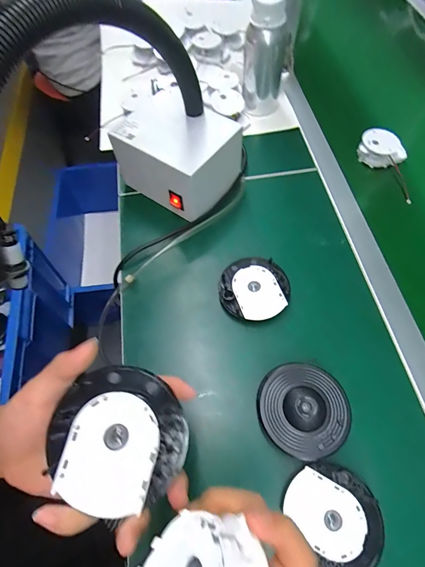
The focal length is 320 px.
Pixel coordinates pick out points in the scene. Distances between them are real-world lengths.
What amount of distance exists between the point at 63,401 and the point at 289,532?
0.554 ft

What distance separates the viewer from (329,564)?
29.9 cm

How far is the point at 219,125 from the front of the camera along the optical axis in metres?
0.471

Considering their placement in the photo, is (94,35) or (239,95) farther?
(94,35)

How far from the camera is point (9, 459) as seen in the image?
0.244 m

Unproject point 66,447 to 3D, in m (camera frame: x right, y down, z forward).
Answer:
(-0.102, 0.114, 0.223)

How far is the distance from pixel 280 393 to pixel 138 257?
0.277 meters

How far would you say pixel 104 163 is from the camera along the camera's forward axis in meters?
1.194

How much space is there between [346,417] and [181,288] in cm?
26.6

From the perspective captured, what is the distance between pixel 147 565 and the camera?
188 millimetres

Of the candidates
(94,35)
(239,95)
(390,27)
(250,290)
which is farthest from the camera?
(390,27)

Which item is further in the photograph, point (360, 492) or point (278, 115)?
point (278, 115)

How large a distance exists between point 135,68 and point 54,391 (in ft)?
2.439

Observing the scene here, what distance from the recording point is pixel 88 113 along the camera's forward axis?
3.785 feet

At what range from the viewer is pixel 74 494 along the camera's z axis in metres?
0.217

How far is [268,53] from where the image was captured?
0.553 m

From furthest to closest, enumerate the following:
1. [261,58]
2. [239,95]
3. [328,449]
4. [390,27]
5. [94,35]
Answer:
[390,27], [94,35], [239,95], [261,58], [328,449]

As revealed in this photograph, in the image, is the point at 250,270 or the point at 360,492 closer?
the point at 360,492

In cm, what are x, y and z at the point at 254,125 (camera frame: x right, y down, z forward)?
(8.3, -31.2, 63.4)

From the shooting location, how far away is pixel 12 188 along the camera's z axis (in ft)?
4.798

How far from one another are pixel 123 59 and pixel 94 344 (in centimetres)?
73.9

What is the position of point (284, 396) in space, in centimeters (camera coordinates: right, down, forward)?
(8.0, 12.5, 35.6)

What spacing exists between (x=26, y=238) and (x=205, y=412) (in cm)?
57.6
